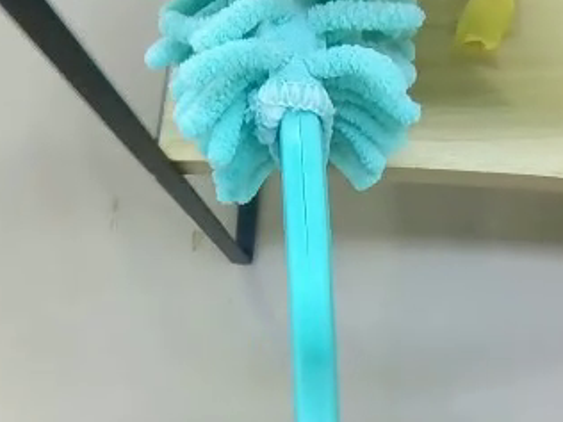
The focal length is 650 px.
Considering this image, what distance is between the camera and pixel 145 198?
0.399 metres

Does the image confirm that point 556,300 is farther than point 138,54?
No

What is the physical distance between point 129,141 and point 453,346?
23.2cm

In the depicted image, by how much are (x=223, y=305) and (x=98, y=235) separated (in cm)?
9.3

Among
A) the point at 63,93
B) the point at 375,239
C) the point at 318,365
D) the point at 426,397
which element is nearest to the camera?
the point at 318,365

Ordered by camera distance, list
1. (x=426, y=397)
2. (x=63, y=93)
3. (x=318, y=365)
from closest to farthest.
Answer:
(x=318, y=365) → (x=426, y=397) → (x=63, y=93)

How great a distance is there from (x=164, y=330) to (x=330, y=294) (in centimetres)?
26.2

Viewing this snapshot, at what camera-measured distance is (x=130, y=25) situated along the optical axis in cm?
43.7

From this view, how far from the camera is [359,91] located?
14.6cm

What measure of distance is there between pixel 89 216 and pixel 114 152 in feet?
0.148

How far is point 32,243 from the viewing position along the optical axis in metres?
0.400

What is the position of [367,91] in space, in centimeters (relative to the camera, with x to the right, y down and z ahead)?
(2.0, -2.7, 14.4)

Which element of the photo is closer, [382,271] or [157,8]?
[382,271]

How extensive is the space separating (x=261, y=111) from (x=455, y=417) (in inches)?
10.47

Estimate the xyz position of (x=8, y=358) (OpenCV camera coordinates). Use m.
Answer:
(-0.177, 0.092, 0.382)

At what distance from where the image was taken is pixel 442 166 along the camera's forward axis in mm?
218

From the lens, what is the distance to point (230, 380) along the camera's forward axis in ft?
1.193

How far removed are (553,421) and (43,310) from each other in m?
0.320

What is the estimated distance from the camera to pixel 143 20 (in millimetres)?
437

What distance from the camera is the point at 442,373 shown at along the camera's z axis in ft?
1.155

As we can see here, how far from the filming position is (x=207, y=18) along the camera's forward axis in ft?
0.504

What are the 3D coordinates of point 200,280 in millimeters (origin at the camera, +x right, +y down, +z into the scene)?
(-49, 41, 382)

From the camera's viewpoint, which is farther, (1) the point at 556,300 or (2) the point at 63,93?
(2) the point at 63,93
